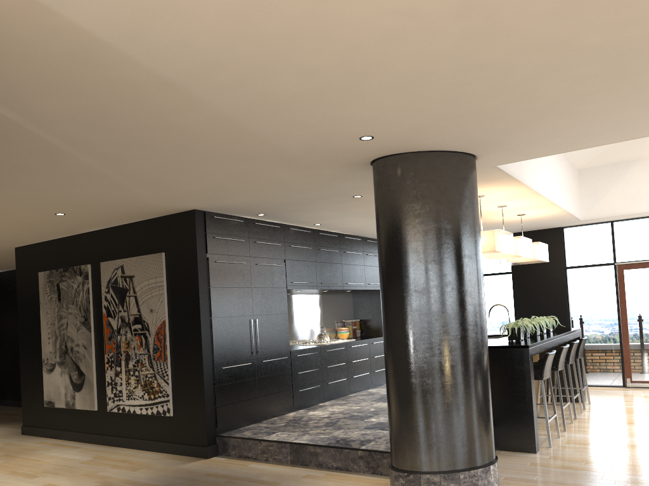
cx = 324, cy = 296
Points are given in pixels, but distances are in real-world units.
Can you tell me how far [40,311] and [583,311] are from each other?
335 inches

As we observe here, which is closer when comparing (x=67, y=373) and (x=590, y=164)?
(x=67, y=373)

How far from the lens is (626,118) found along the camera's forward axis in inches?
153

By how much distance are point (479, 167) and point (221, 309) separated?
3.18 m

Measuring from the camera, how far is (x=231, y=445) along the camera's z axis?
6.08 meters

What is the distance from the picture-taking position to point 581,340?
24.8ft

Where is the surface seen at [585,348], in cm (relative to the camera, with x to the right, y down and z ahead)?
(442, 88, 948)

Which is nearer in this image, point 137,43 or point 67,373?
point 137,43

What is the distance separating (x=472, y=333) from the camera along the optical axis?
4.46m

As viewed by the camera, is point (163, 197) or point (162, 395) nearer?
point (163, 197)

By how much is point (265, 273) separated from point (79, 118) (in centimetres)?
394

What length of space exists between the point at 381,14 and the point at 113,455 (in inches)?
228

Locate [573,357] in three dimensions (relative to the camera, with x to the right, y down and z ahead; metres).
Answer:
(3.16, 0.78, 7.11)

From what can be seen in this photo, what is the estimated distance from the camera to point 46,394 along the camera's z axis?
25.3 feet

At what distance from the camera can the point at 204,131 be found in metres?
3.64

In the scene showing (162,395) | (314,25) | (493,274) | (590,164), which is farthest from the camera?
(493,274)

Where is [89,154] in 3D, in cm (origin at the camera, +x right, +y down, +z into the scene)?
(-168, -101, 399)

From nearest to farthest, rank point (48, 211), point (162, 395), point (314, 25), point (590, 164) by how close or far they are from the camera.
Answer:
point (314, 25)
point (48, 211)
point (162, 395)
point (590, 164)

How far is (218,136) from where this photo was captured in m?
3.76

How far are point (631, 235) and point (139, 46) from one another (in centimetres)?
880

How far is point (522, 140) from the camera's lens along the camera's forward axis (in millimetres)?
4269

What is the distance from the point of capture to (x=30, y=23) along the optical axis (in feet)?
7.35

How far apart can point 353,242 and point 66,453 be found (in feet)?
16.6
